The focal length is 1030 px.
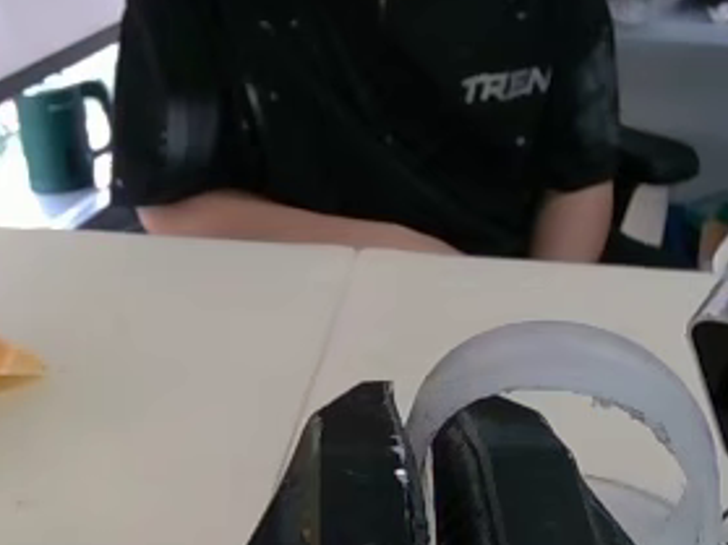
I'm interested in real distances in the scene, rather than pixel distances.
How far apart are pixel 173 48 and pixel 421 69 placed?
0.699ft

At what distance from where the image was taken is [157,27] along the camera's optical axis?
881mm

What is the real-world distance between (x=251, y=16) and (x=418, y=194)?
0.697ft

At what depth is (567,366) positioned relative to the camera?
0.093m

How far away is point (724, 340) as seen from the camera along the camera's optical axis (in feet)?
0.516

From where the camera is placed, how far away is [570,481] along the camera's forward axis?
76 mm

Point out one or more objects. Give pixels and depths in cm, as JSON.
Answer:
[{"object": "person", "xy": [364, 19], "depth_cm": 88.6}]

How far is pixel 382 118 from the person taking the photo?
91.4 cm

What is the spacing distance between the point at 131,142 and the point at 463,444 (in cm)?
86.7

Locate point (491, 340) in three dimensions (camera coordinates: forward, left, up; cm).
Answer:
(9.6, -1.2, -0.7)

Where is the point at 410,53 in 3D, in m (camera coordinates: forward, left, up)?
(0.897, -0.040, 0.186)

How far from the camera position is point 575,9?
0.934m

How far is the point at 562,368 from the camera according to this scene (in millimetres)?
93

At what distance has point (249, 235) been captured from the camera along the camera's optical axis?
0.914 meters
